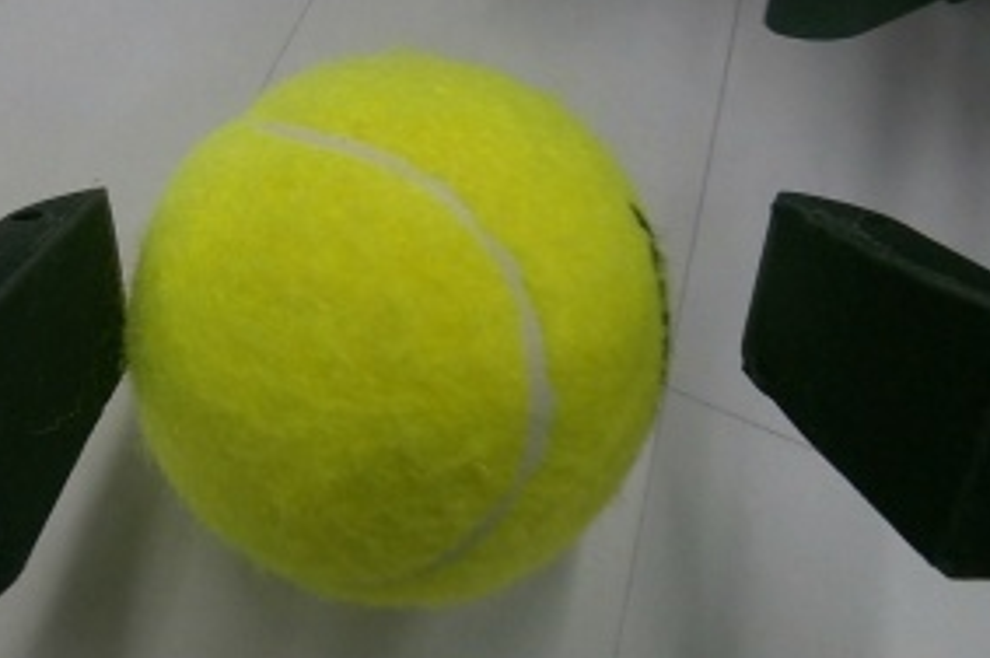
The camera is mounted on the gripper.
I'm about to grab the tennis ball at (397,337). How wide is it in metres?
0.057
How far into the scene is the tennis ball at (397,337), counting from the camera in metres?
0.067
